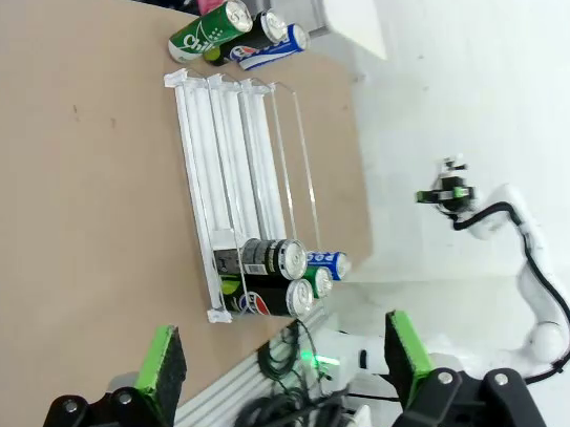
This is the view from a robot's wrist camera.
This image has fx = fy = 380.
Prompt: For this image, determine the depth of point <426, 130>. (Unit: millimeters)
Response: About 1323 mm.

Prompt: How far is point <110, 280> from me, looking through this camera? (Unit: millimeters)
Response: About 435 mm.

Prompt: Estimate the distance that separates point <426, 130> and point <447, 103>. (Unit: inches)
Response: About 5.2 in.

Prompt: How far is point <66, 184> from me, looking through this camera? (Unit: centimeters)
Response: About 35.9 cm.

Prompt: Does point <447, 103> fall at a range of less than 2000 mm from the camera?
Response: Yes.

